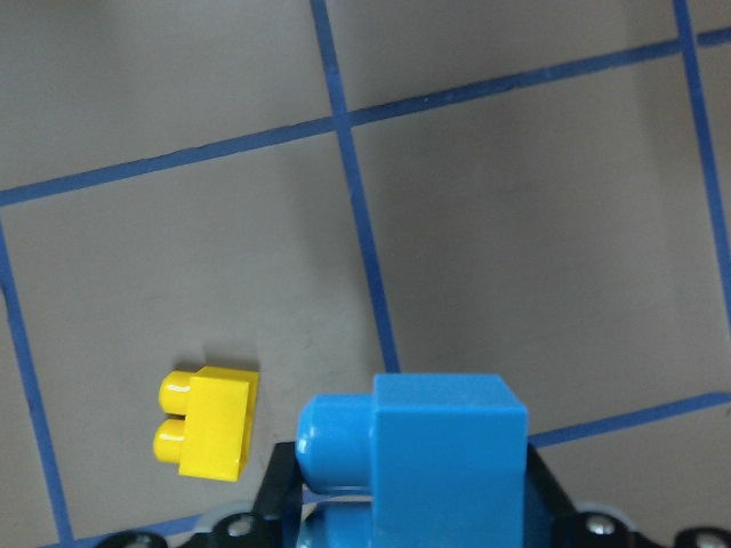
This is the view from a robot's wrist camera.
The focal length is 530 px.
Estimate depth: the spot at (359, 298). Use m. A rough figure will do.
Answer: The camera is 0.36 m from the spot at (359, 298).
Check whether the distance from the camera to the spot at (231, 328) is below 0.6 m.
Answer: Yes.
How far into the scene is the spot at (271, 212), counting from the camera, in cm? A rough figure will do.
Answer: The camera is 36 cm from the spot at (271, 212).
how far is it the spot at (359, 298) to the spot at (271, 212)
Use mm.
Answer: approx 83 mm
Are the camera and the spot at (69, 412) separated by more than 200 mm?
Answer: Yes.
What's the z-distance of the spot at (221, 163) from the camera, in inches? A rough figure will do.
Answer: Estimated at 14 in.
